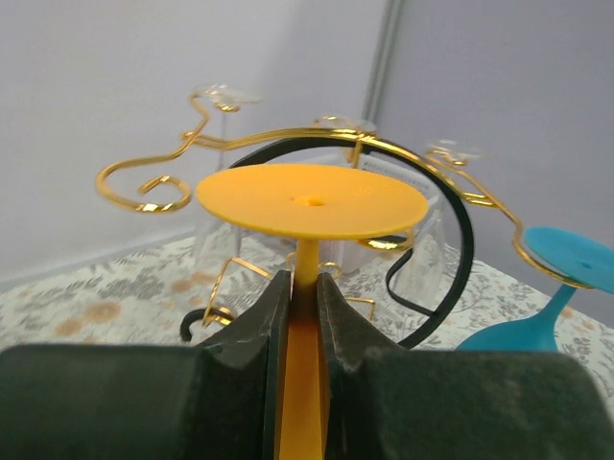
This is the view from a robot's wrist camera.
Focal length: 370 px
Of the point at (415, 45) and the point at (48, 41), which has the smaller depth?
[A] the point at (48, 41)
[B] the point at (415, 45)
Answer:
A
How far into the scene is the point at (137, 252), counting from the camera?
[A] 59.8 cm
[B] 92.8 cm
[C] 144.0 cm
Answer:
A
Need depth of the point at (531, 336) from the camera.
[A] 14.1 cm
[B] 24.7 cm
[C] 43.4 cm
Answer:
B
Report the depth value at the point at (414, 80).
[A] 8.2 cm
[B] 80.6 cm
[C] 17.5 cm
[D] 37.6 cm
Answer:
B
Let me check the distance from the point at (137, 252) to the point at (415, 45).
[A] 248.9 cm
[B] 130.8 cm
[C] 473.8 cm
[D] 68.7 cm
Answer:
D
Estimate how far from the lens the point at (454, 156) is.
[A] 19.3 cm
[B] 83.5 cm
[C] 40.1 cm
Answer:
C
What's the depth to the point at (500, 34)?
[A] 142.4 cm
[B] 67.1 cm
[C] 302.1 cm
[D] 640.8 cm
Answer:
B
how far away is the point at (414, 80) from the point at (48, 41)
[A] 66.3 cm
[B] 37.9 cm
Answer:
A
